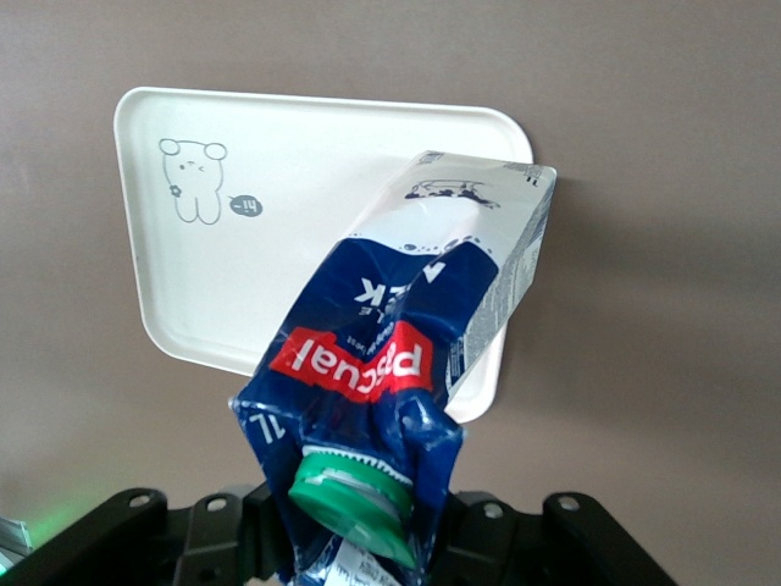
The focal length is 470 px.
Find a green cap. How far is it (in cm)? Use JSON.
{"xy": [347, 486], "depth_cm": 9.4}
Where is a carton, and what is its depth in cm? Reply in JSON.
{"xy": [403, 354], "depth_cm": 10.3}
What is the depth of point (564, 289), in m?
0.308
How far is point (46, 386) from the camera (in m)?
0.507
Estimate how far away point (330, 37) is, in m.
0.299
